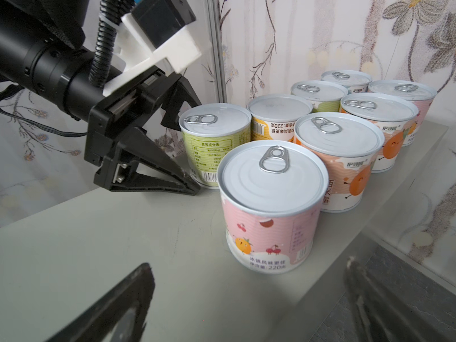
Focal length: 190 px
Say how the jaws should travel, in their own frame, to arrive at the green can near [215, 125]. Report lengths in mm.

Measured from the fingertips in the gripper's own frame, the green can near [215, 125] lies 29 mm to the left, 35 mm up and 122 mm forward.

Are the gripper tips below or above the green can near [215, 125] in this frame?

The gripper tips appear below the green can near [215, 125] in the frame.

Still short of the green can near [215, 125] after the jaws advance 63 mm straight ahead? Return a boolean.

True

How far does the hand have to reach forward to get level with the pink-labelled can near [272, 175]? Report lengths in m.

The along-axis distance from the fingertips to the pink-labelled can near [272, 175] works out to 0.056 m.

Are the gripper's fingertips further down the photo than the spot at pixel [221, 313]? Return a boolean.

False.

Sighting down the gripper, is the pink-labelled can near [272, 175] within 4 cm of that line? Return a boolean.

True

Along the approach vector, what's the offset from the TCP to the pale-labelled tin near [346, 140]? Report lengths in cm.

To be level with the pale-labelled tin near [346, 140], the gripper must still advance 9.5 cm.

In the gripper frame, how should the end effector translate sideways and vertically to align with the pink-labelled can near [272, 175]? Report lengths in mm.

To center the pink-labelled can near [272, 175] on the tool axis, the gripper moves 19 mm to the right and 20 mm up.

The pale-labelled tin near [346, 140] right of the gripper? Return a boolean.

True

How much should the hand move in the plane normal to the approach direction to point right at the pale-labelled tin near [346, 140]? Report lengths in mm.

The sideways and vertical offset from the gripper's axis to the pale-labelled tin near [346, 140] is 86 mm to the right and 29 mm up.

